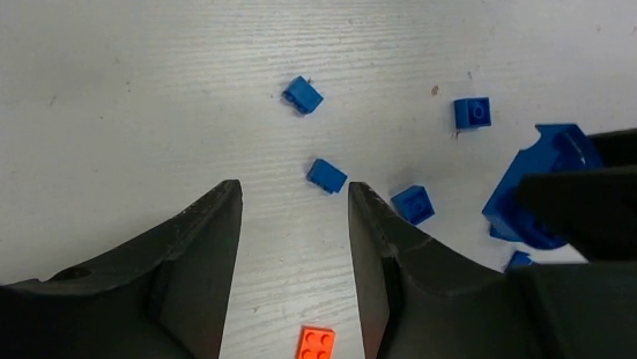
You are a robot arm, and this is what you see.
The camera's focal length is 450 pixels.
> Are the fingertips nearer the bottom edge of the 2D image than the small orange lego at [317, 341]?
no
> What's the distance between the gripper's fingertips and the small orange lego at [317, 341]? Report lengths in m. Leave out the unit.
0.102
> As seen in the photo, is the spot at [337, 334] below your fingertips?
yes
